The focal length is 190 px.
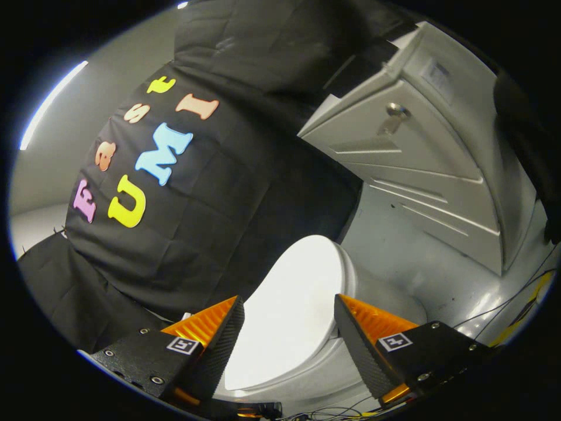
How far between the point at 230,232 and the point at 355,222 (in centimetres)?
68.6

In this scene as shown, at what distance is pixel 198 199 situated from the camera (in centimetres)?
95.9

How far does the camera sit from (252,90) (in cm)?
91.1

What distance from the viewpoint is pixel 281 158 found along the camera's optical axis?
1024mm

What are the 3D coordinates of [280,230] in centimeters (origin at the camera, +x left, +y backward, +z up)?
(-0.1, -102.0, -12.3)

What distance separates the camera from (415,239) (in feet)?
1.962

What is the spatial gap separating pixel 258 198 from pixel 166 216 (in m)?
0.535

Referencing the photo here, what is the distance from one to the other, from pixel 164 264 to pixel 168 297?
244 mm

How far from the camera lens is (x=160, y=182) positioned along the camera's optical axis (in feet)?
3.073

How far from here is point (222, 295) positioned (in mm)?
957

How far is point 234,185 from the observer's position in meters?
0.984

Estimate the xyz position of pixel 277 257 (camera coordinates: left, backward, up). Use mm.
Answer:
(19, -1015, -293)

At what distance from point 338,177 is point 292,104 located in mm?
562

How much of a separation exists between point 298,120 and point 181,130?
69.2 centimetres

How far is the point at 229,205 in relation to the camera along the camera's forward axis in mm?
980

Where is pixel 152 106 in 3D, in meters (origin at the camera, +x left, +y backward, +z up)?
(0.900, -0.908, 0.831)

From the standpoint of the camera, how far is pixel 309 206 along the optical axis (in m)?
1.050

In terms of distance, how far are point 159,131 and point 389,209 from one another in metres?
1.402
